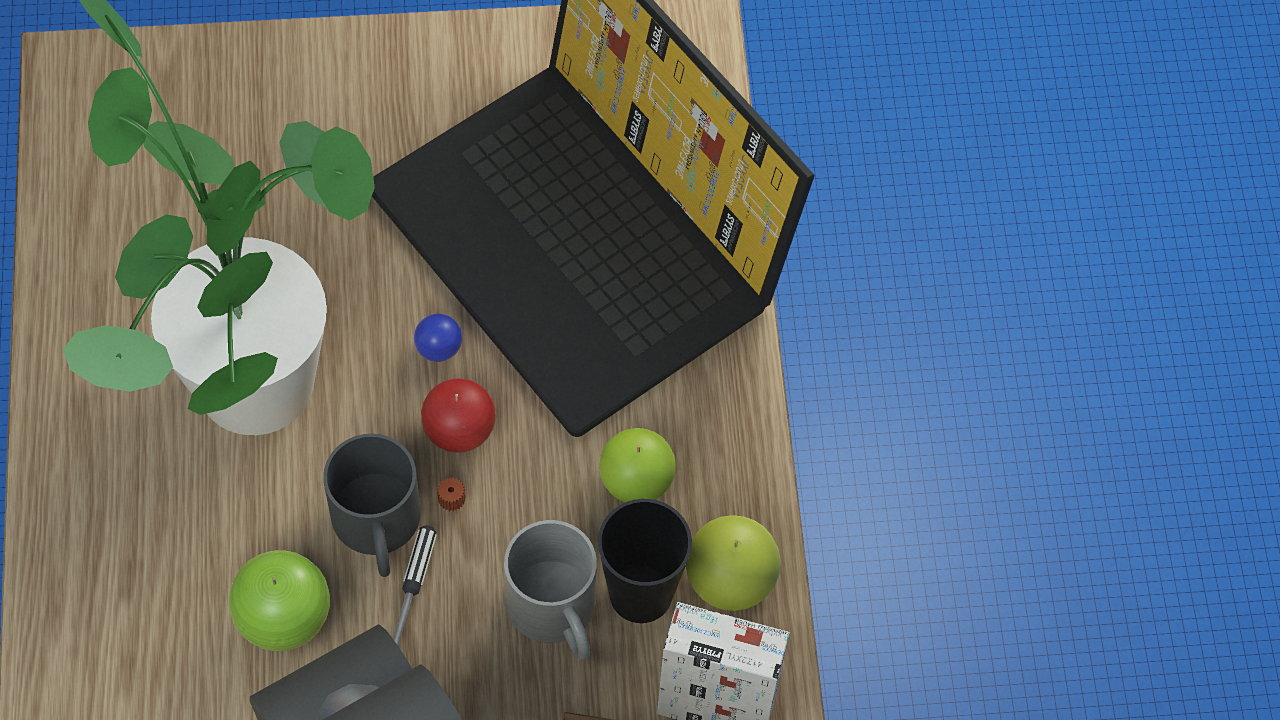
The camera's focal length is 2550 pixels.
The distance separating the ball at [438, 337] and the box at [719, 667] is roughly 0.43 metres.
The distance separating the cup at [643, 556] and the laptop at [605, 210] is roughly 0.35 metres.
The distance separating the spot at pixel [564, 182] and the spot at pixel [482, 594] is roughly 0.41 metres.
The distance separating the spot at pixel [650, 454] and the spot at pixel [650, 297] is roughly 0.18 metres.
The distance separating the spot at pixel [1023, 559] and the spot at pixel [106, 95] is roughly 1.41 metres.
The distance between the camera and the cup at [643, 556] comes out to 2.17 metres.
